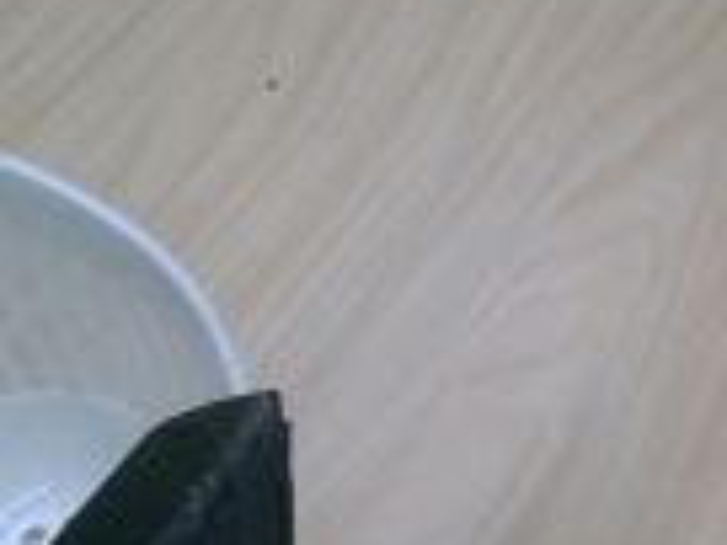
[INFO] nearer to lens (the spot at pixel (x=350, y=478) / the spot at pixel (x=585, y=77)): the spot at pixel (x=350, y=478)
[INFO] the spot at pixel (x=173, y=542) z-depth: 8 cm
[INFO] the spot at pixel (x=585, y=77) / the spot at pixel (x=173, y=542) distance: 29 cm
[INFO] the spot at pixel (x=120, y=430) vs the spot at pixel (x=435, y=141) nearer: the spot at pixel (x=120, y=430)
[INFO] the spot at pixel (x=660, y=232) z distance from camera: 31 cm
